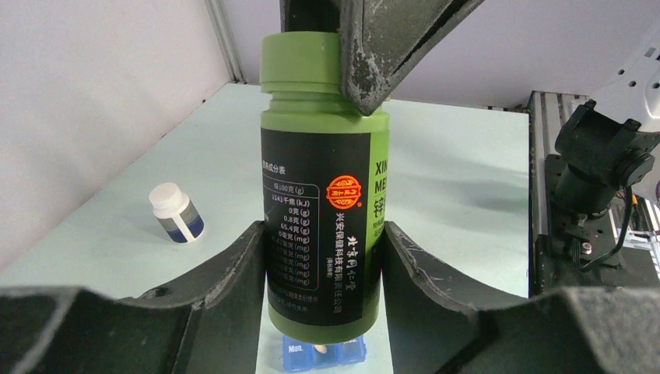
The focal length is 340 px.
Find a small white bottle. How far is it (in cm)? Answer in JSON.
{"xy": [175, 212], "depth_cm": 45.3}
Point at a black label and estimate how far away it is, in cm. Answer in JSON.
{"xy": [314, 164], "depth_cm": 11.2}
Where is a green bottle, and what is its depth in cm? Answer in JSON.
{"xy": [324, 143], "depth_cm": 11.0}
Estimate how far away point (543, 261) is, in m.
0.408
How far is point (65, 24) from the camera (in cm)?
53.5
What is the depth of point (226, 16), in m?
0.831
